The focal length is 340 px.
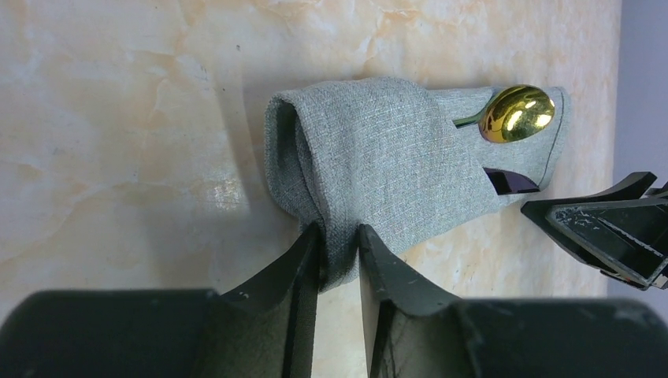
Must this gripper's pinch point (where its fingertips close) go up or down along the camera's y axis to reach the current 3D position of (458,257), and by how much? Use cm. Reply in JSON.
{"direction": "down", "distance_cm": 3.0}

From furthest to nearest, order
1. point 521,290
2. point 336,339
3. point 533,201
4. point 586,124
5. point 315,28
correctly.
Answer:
point 586,124, point 521,290, point 533,201, point 336,339, point 315,28

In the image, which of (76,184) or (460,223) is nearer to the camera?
(76,184)

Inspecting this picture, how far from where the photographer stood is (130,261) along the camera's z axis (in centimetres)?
10.9

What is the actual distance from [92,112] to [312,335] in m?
0.10

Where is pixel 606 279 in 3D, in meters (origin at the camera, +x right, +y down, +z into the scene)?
(0.470, 0.160, 0.591)

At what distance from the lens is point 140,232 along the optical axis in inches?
4.35

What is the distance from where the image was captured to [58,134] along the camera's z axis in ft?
0.31

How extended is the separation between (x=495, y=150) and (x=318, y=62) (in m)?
0.16

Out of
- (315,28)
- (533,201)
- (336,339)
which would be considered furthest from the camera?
(533,201)

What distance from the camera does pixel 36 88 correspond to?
91mm

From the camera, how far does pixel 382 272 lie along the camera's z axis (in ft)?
0.30

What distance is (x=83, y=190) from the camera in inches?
3.92

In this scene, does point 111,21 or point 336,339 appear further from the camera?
point 336,339

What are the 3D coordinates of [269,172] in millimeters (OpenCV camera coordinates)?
(-28, -6, 135)

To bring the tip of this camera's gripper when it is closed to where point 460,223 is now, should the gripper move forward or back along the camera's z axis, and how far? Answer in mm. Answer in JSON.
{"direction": "forward", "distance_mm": 51}

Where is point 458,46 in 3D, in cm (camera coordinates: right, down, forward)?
(7.9, -9.5, 22.5)

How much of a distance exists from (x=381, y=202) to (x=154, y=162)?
0.09m

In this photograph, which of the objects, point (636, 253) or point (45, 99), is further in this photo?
point (636, 253)

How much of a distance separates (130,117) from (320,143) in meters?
0.06

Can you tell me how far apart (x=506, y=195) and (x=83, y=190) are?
0.24 metres

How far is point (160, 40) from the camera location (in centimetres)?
11.0

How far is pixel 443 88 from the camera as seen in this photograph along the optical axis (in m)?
0.22

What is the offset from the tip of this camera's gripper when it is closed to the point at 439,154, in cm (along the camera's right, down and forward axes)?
(4.9, -3.6, 2.0)

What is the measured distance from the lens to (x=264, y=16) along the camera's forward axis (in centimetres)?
13.3

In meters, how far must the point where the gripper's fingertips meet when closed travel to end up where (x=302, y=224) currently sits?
0.02

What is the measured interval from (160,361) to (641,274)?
12.95 inches
